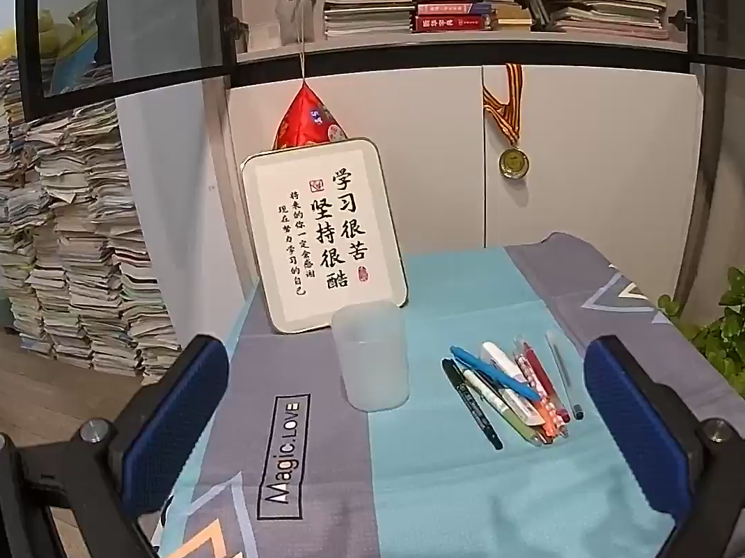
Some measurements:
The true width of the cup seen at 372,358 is 6.6 centimeters.
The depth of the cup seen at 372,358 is 37.7 centimeters.
